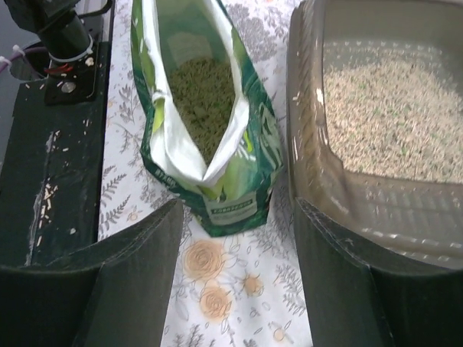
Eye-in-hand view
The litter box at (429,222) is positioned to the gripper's right.
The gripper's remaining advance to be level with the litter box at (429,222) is 3.5cm.
